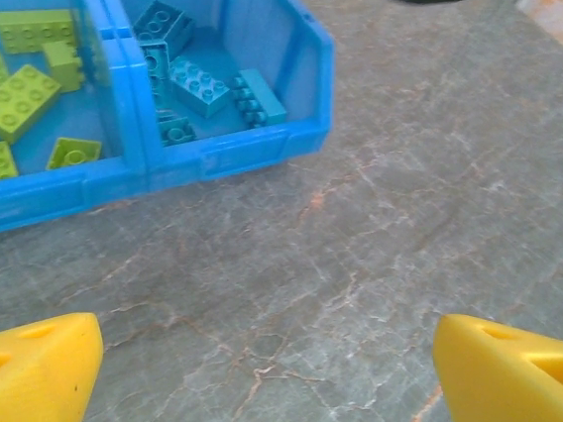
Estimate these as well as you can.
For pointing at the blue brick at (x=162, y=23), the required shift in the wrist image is up.
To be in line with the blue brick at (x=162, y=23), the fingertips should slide 11 cm left.
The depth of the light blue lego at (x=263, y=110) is 35 cm.
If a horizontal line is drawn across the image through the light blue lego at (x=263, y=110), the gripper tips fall below it.
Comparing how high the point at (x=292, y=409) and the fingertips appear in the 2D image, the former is lower.
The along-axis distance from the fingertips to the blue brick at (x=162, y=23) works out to 35 cm.
